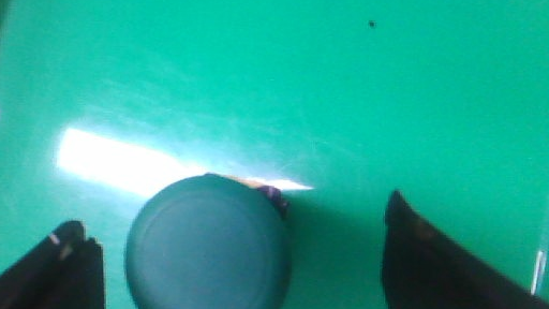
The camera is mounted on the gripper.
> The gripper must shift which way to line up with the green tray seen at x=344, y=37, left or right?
right
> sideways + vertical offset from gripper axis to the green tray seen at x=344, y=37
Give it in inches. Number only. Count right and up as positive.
(1.6, 1.0)
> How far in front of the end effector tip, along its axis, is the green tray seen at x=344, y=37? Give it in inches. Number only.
4.0
